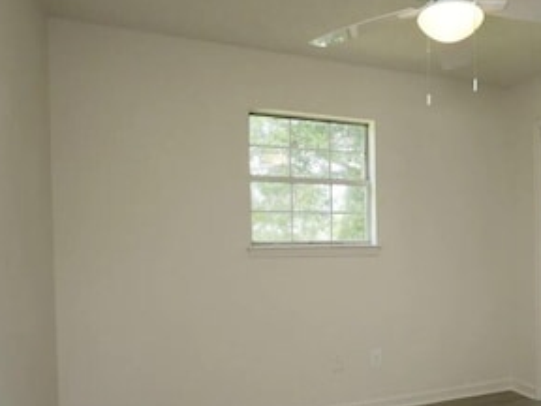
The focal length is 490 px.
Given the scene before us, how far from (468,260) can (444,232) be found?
329mm

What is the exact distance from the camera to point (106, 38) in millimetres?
3236

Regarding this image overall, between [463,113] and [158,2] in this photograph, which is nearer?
[158,2]

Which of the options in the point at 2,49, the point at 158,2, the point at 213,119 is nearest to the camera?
the point at 2,49

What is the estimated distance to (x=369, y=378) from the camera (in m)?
3.51

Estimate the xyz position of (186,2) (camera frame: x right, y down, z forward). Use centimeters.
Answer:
(-40, -107, 282)

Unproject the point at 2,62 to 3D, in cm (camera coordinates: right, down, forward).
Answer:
(-101, -55, 225)

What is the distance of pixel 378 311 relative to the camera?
3.55 metres

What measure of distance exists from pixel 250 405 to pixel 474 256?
2.03 m

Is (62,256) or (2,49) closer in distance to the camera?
(2,49)

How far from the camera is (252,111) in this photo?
3.45 meters

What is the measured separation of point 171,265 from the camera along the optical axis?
10.7 ft

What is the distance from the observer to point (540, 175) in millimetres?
3509

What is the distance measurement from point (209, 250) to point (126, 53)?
4.27ft

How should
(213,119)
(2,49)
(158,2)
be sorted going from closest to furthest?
(2,49) → (158,2) → (213,119)

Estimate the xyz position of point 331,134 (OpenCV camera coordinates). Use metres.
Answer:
(0.48, -0.51, 3.63)

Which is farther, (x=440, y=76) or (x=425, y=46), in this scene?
(x=440, y=76)

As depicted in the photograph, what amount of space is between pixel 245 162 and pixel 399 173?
3.78ft

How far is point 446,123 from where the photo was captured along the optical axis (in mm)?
3734

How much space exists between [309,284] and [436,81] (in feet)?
6.13

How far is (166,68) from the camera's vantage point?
331cm

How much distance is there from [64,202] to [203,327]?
43.2 inches

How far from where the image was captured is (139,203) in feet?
10.6
